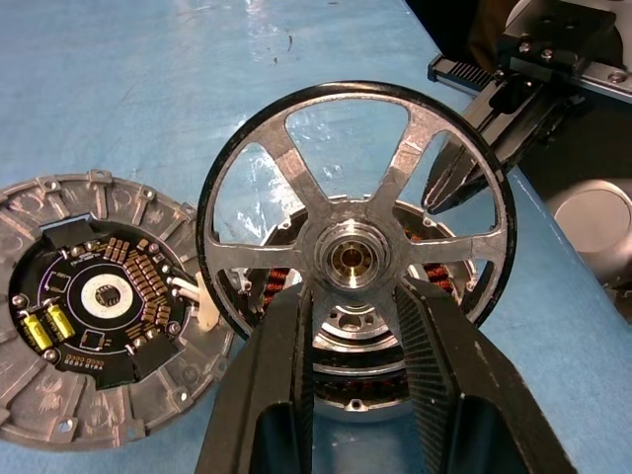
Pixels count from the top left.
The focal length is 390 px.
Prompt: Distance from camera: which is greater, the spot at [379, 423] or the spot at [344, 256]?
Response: The spot at [379, 423]

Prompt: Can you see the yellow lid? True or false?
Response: False

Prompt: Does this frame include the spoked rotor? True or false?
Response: True

